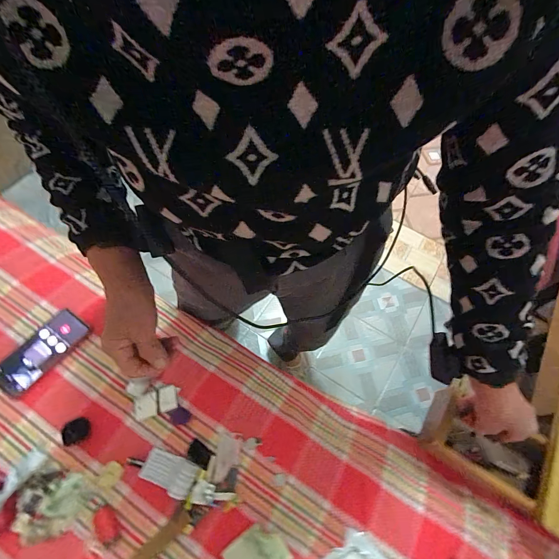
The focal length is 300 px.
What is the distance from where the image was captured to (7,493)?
0.464 meters

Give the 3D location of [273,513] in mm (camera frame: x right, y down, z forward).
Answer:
(-8, 385, 456)

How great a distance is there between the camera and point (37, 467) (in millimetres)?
492

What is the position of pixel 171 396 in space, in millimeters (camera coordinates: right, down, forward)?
(-191, 218, 543)

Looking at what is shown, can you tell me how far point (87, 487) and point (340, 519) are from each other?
41.1cm

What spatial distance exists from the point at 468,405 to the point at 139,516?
1.814 ft

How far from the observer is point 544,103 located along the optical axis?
7.40 inches

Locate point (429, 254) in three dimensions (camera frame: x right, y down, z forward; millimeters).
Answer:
(781, -114, 1489)

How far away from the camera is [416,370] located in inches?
47.81

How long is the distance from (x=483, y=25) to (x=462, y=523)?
64.1cm

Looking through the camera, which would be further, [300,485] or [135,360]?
[300,485]

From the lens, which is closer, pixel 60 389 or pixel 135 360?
pixel 135 360

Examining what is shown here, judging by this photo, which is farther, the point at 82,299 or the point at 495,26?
the point at 82,299

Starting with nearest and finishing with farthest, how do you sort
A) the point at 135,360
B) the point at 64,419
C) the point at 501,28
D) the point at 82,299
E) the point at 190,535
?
the point at 501,28 → the point at 135,360 → the point at 190,535 → the point at 64,419 → the point at 82,299

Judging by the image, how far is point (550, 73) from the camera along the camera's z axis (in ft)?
0.579

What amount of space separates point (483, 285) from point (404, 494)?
1.307ft

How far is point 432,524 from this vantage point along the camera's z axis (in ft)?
1.448

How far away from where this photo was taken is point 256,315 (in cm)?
130.1

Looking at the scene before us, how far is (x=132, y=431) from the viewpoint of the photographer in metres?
0.531

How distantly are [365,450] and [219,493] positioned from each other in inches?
10.37

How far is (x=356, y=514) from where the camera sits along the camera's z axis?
0.444 m

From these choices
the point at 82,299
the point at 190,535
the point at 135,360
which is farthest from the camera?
the point at 82,299

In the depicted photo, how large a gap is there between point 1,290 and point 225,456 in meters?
0.570
